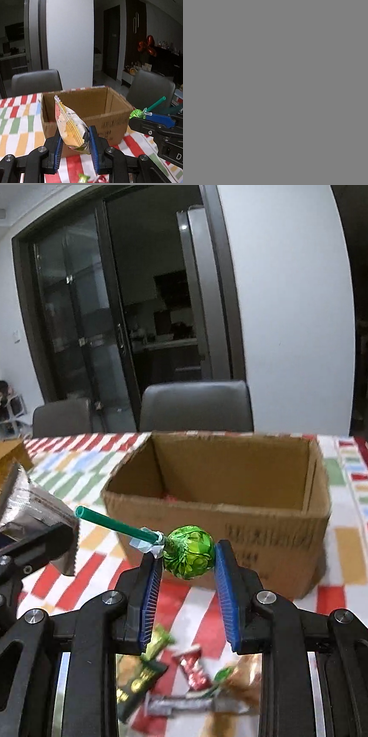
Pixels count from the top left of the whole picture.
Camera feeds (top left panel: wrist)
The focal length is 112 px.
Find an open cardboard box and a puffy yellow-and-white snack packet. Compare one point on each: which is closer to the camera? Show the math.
Open cardboard box: at (95, 107), depth ≈ 40.8 cm
Puffy yellow-and-white snack packet: at (71, 127), depth ≈ 9.0 cm
Depths: 9.0 < 40.8
Closer to the camera: puffy yellow-and-white snack packet
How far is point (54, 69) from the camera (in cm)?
78.7
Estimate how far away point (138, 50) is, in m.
2.116
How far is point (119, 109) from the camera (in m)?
0.329
